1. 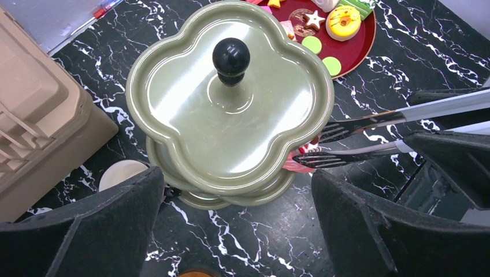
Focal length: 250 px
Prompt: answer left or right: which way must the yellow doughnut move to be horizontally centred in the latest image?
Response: left

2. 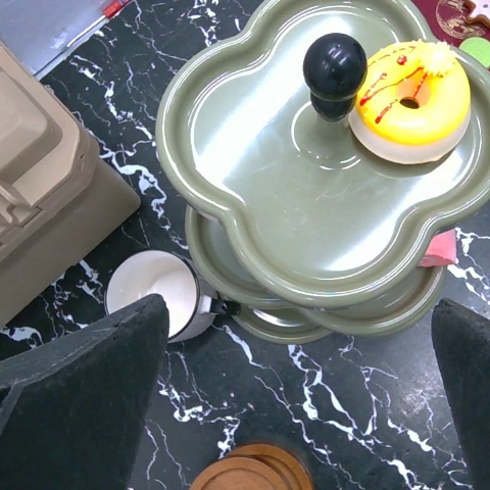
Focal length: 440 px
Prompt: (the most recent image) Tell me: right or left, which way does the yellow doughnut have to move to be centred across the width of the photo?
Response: left

